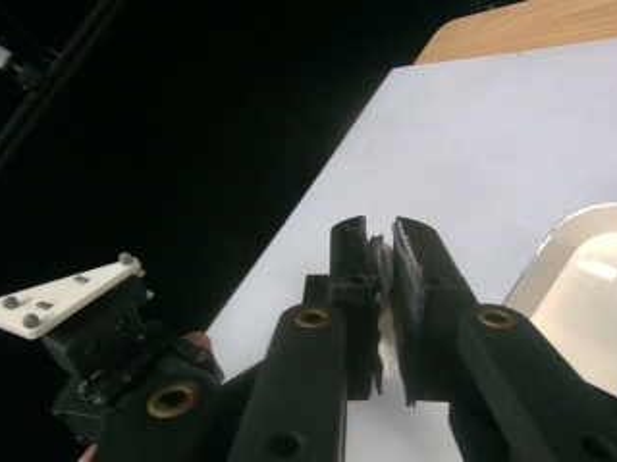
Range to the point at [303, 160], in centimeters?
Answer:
Close to 101.3 cm.
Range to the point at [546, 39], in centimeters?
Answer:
Close to 36.7 cm.
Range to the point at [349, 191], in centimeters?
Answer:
Close to 46.2 cm.
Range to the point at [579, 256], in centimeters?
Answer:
Close to 22.3 cm.
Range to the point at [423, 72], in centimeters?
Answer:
Close to 48.1 cm.
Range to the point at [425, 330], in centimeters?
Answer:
Close to 7.8 cm.
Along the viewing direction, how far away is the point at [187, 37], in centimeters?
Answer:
It's roughly 91.2 cm from the lens.
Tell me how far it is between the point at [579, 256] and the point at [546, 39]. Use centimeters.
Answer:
Approximately 24.8 cm.
